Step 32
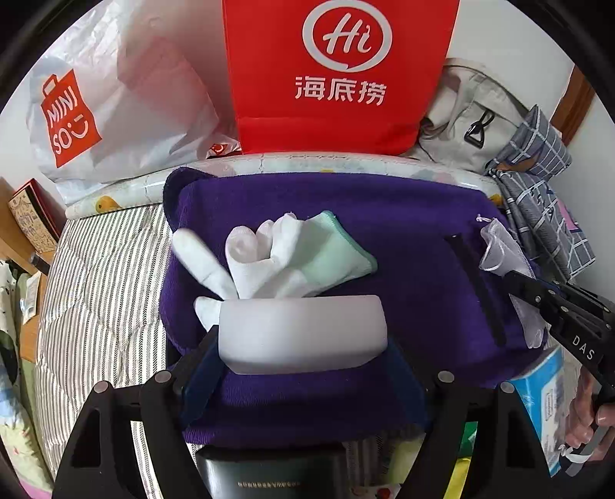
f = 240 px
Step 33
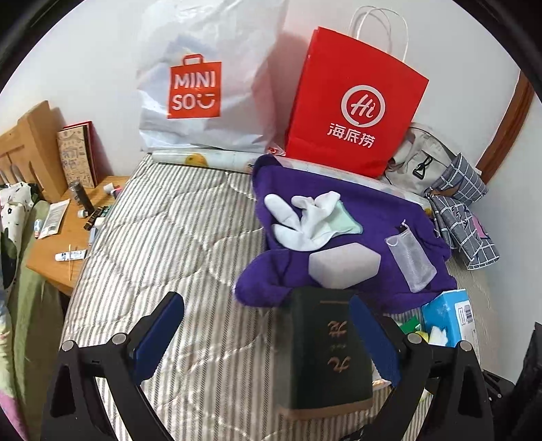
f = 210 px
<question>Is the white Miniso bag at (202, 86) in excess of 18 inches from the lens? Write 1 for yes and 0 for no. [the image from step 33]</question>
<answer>0</answer>
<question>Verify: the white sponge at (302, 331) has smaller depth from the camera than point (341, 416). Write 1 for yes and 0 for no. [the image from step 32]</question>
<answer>1</answer>
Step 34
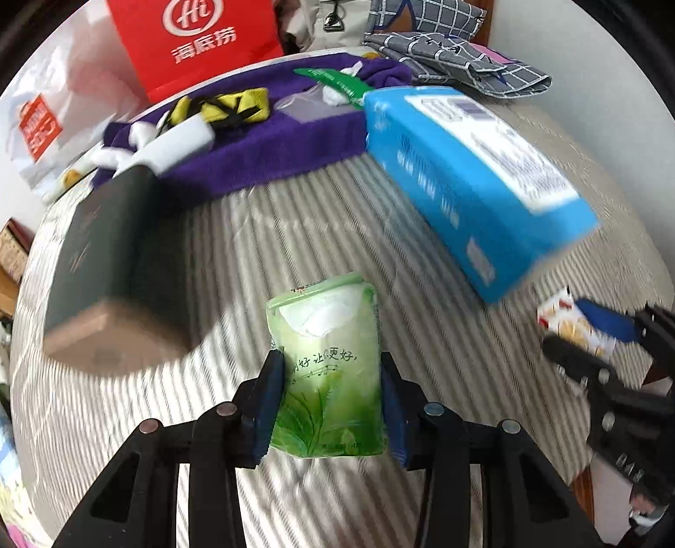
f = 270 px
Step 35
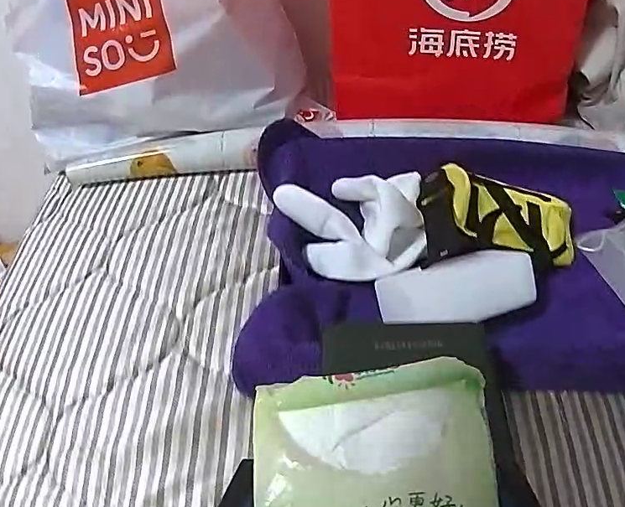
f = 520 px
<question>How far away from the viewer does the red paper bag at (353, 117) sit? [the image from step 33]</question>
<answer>Roughly 13.0 inches.</answer>
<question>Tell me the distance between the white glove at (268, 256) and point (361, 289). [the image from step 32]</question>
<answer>3.2 inches</answer>
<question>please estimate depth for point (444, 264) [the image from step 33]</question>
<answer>11.1 inches or so.</answer>
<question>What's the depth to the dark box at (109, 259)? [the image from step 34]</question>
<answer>Looks like 3.3 inches.</answer>
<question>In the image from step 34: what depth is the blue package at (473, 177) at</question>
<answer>4.1 inches from the camera.</answer>
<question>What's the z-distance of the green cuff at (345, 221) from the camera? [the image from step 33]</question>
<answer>The camera is 12.4 inches from the green cuff at (345, 221).</answer>
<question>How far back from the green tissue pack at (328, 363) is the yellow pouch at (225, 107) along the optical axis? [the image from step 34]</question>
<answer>Around 4.6 inches deeper.</answer>
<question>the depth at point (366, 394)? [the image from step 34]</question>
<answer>Roughly 3.5 inches.</answer>
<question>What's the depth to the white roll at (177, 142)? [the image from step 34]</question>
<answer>Roughly 6.4 inches from the viewpoint.</answer>
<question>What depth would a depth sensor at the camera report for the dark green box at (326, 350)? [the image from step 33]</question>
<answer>Looks like 5.7 inches.</answer>
